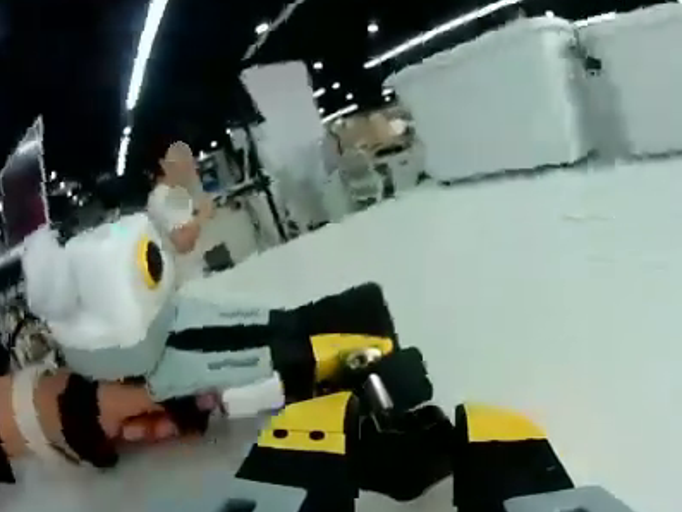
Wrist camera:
closer to camera (the knob located at (x=399, y=433) vs point (x=468, y=373)):
knob located at (x=399, y=433)
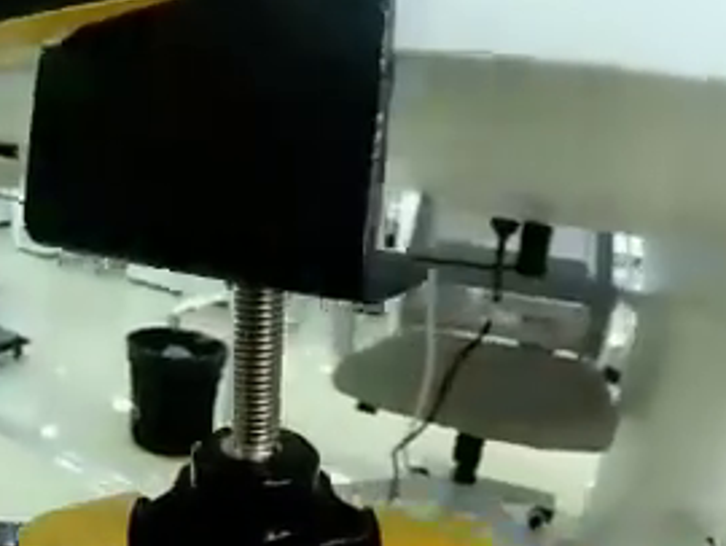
closer to camera (point (x=313, y=369) vs the black round knob located at (x=254, y=536)):
black round knob located at (x=254, y=536)
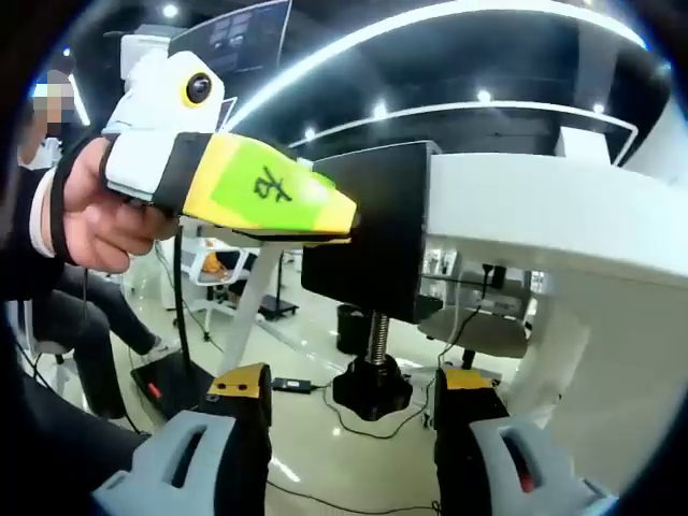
closer to camera (point (x=514, y=361) vs point (x=354, y=213)):
point (x=354, y=213)
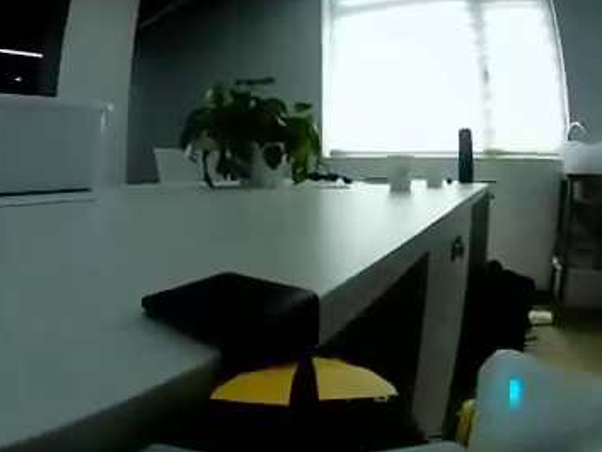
closer to camera (point (x=92, y=19) vs point (x=531, y=347)):
point (x=531, y=347)
